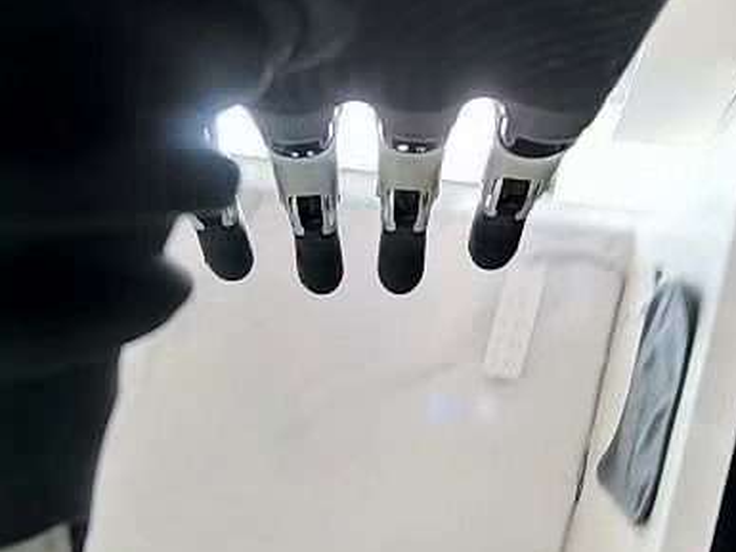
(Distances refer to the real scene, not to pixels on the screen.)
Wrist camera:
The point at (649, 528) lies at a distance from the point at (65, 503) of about 24.3 in.
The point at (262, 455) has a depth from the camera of 45.6 in.
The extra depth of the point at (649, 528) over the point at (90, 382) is 19.4 in.
